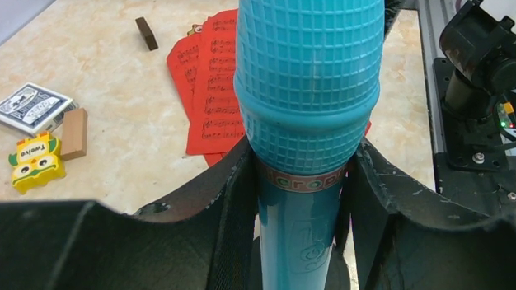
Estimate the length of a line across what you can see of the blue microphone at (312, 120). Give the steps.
Real size ~ 3.7 cm
Edge pixels: (243, 117), (366, 123)
Size in pixels = sqrt((366 - 243)**2 + (123 - 117)**2) = 123 px
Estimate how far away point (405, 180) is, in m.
0.092
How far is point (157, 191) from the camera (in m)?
0.408
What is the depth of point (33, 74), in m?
0.550
